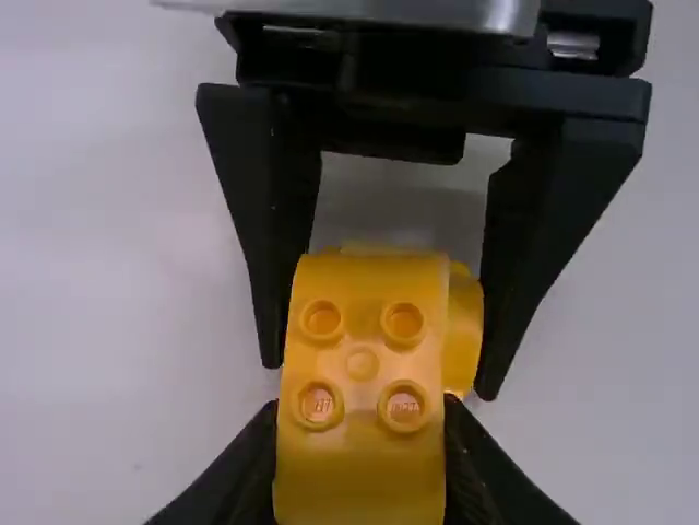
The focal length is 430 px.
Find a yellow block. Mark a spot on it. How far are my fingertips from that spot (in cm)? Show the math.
Where the fingertips would meet: pixel (360, 421), depth ≈ 9.5 cm
Yellow block: pixel (379, 338), depth ≈ 8.6 cm
Forward = object depth − fingertip depth = 8.6 − 9.5 = -0.9 cm
Right of the fingertips ≈ 0.4 cm
Down from the fingertips ≈ -2.0 cm
Total distance = √(forward² + right² + down²) = √((-0.9)² + 0.4² + (-2.0)²) = 2.2 cm
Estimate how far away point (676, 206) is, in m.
0.165
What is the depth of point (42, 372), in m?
0.137
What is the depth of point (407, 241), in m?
0.158
